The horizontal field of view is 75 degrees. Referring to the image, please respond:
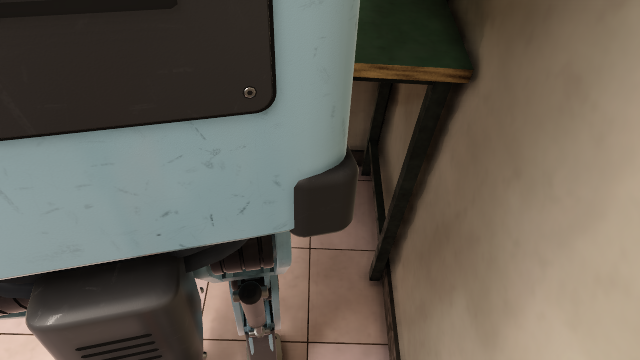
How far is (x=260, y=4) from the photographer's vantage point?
16.5cm

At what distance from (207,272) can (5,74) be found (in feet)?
0.886

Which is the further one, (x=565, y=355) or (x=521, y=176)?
(x=521, y=176)

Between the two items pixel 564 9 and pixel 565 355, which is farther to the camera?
pixel 564 9

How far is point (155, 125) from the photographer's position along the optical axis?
19.1cm

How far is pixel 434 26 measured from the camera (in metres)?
0.758

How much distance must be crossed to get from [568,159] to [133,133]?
42.2cm

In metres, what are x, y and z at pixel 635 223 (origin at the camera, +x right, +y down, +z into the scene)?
(0.260, 0.036, 0.345)

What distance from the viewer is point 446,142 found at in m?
0.807

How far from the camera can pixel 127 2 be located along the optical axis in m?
0.153

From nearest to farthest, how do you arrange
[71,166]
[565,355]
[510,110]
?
[71,166] → [565,355] → [510,110]

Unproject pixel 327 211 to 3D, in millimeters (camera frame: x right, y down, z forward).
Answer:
(5, 19, 255)

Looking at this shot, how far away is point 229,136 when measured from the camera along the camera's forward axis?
0.205 m

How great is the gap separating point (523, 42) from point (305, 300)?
0.940 meters

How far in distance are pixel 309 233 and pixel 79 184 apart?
0.130m

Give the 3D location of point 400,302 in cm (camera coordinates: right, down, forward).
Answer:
(21.3, 32.4, 110.5)

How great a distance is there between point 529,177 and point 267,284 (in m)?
0.420

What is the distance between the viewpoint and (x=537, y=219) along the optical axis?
0.487m

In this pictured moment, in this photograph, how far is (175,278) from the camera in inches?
11.73

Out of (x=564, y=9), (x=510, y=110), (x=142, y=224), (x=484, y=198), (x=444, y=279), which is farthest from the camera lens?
(x=444, y=279)

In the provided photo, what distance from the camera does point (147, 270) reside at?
0.981 ft

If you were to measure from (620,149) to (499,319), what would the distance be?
0.971 ft

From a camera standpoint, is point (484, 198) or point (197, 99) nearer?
point (197, 99)
